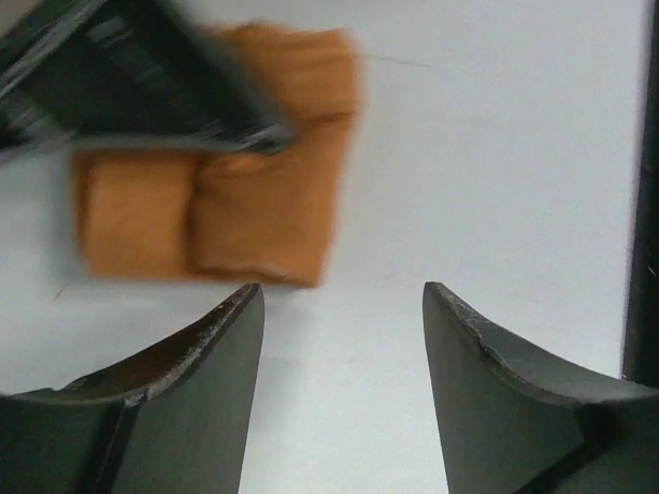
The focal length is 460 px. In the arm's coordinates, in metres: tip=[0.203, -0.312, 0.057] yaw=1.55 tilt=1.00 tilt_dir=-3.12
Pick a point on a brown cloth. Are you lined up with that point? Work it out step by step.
Brown cloth: at (190, 215)
Going straight down, the gripper lands at: (351, 295)
Offset right in the picture ≈ -0.064 m
Offset up in the picture ≈ 0.033 m
Picture right, in the arm's axes = (cos(yaw), sin(yaw)) = (cos(1.55), sin(1.55)) = (0.021, 1.000)
Picture up, in the arm's axes = (-sin(yaw), cos(yaw)) = (-1.000, 0.021)
Move = offset right · picture right + offset up · picture up = -0.064 · (0.021, 1.000) + 0.033 · (-1.000, 0.021) = (-0.034, -0.063) m
New position = tip + move = (0.203, -0.312) + (-0.034, -0.063) = (0.169, -0.375) m
Distance to move = √((-0.034)² + (-0.063)²) = 0.072 m
Lined up (within 0.02 m)? 0.072 ≥ 0.02, so no
